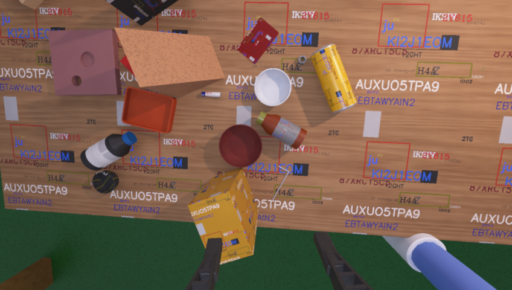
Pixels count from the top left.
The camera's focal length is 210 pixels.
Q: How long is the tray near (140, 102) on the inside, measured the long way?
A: ~11 centimetres
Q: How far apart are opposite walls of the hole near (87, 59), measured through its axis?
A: ~3 centimetres
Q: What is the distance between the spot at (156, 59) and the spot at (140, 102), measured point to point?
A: ~17 centimetres
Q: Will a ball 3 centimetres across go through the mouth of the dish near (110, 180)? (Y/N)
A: Y
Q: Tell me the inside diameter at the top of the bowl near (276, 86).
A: ~8 centimetres
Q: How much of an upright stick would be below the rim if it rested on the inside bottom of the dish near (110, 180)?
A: ~2 centimetres
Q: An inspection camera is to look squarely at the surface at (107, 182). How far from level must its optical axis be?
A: ~90 deg
